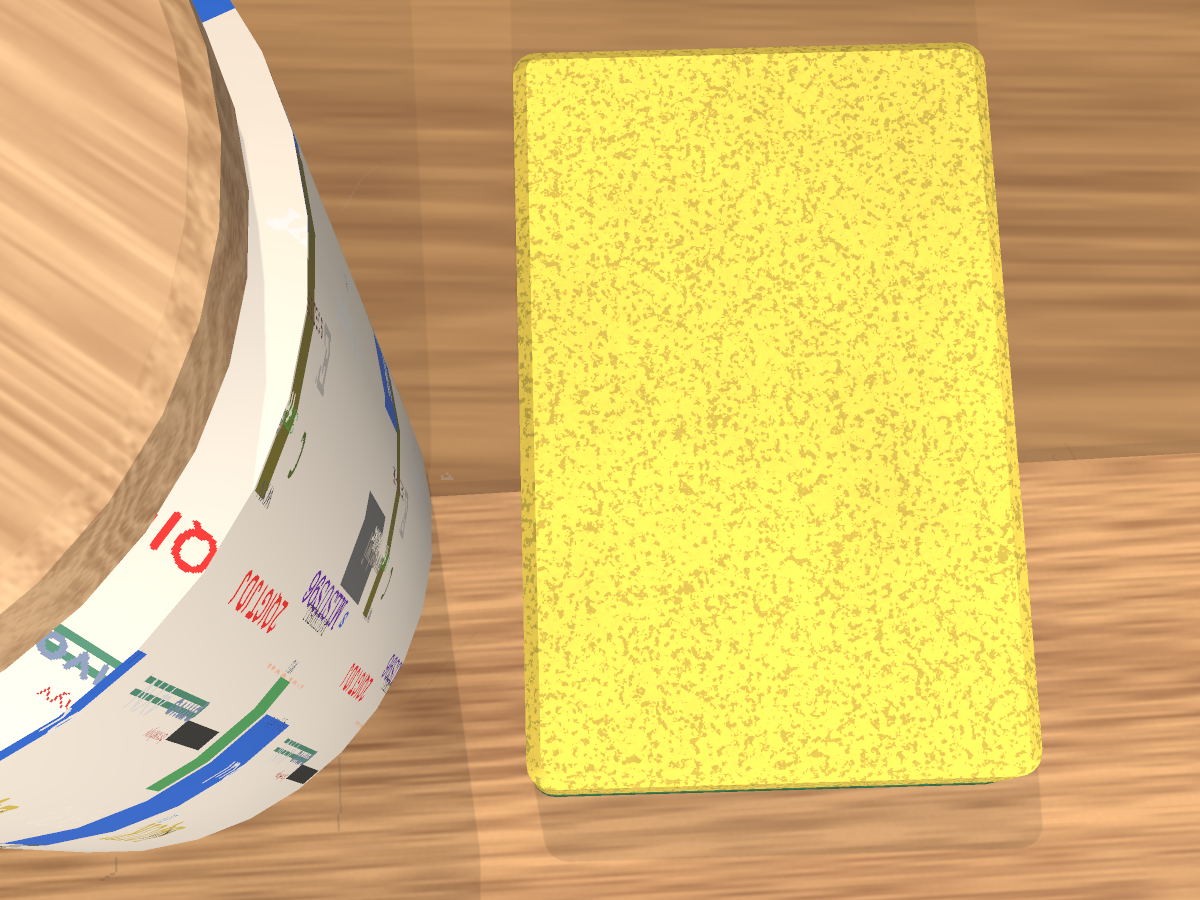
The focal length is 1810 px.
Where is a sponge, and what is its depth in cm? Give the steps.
Position in the image: (766, 424)
Opposite edges: (766, 47), (784, 789)
Size in the image = √((784 − 766)² + (789 − 47)²) = 742 px
Physical size ≈ 10.6 cm
Distance from the camera = focal length × physical size / size in the image = 1810 × 10.6 / 742 = 25.9 cm
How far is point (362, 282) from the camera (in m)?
0.281
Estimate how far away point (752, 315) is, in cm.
25.4
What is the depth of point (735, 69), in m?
0.262
